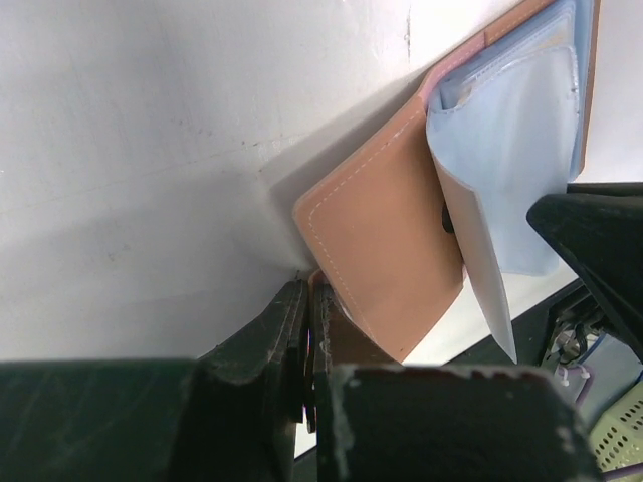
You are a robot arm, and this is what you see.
(1) What depth does the camera see the spot at 488,146 at? Give it in millimeters.
Solution: That's 138 millimeters.
(2) What depth does the camera see the spot at 251,149 at? Give it in millimeters.
Solution: That's 117 millimeters.
(3) What depth does the camera see the spot at 38,296 at? Give it in millimeters.
Solution: That's 105 millimeters.
(4) What depth does the camera see the spot at 475,252 at? Give it in millimeters.
Solution: That's 148 millimeters.
(5) What depth does the camera see the spot at 277,305 at? Give it in millimeters.
Solution: That's 113 millimeters.
